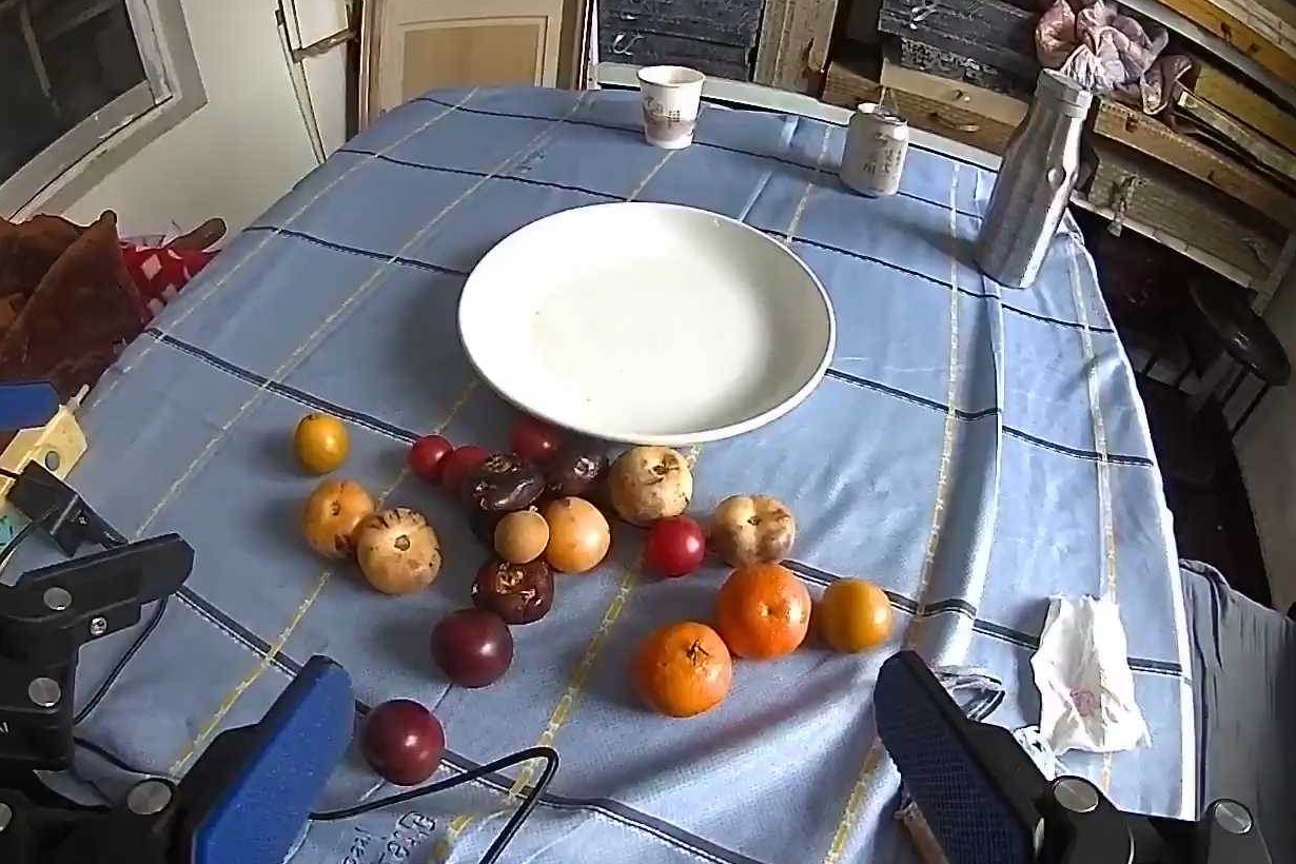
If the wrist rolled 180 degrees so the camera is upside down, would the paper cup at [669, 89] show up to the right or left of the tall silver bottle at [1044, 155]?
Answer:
right
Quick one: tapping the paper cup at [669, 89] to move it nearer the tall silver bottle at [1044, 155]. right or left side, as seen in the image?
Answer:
left
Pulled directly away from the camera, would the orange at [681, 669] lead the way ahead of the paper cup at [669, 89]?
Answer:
no
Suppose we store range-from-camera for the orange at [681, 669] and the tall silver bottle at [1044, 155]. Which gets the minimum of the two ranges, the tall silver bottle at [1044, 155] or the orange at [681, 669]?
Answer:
the orange
